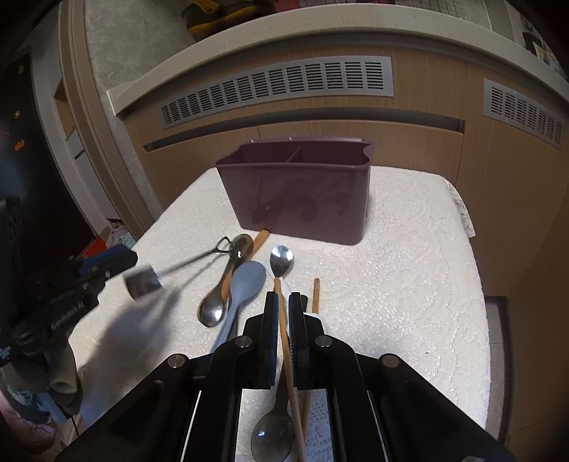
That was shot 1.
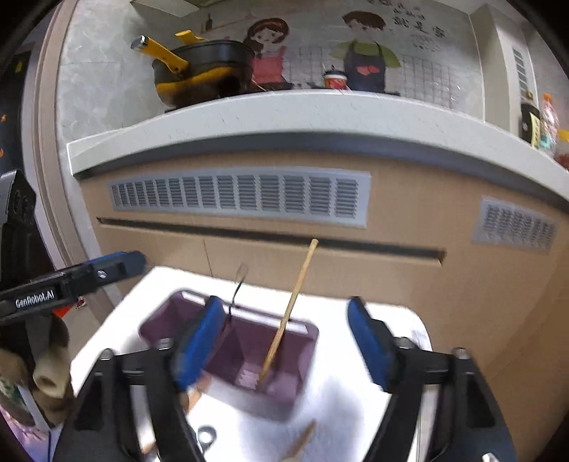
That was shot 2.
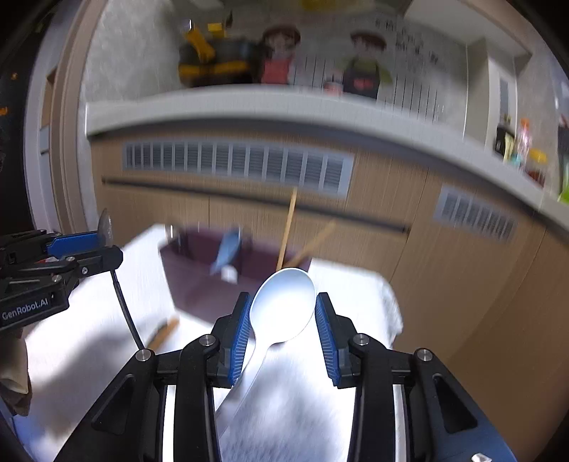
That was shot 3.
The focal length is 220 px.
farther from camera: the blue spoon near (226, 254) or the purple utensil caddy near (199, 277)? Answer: the blue spoon
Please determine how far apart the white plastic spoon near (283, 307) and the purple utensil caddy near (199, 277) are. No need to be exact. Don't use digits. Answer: six inches
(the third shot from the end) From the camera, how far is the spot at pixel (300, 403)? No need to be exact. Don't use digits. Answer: five inches
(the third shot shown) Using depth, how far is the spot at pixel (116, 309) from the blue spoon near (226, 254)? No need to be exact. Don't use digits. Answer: eight inches
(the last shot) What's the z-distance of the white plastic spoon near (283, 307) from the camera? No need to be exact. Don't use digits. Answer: five inches
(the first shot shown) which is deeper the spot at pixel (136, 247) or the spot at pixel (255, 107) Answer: the spot at pixel (255, 107)
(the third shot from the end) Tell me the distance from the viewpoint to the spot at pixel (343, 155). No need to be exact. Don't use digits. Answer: ten inches
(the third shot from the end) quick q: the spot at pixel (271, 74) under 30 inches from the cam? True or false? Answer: true
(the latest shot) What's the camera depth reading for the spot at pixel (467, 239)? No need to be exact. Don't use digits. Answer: fourteen inches
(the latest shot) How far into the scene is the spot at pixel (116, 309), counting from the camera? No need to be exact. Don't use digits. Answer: ten inches
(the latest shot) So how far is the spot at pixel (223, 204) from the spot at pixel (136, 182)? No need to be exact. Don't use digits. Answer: eleven inches
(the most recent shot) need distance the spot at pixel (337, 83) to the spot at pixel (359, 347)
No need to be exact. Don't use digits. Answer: thirty-six inches
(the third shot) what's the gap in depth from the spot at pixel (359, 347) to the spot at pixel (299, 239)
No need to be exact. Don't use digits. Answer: fifteen inches
